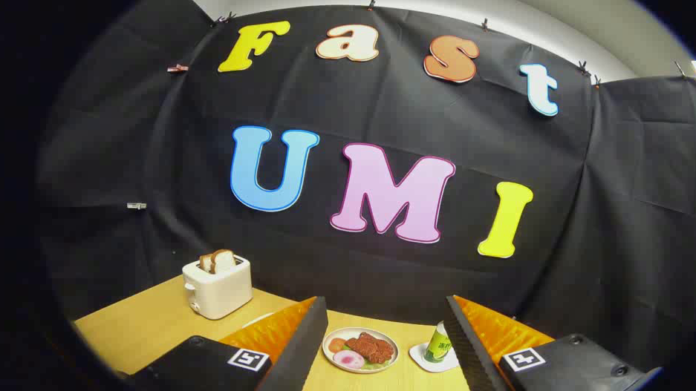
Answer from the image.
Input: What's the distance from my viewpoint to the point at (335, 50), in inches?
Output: approximately 28.4 inches
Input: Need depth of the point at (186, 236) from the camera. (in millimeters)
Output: approximately 879 millimeters
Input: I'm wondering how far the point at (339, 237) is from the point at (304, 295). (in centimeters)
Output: approximately 29.3 centimeters
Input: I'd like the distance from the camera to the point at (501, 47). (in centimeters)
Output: approximately 61.8 centimeters
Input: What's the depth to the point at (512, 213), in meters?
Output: approximately 0.665 meters
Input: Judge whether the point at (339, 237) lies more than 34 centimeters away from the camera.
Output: yes
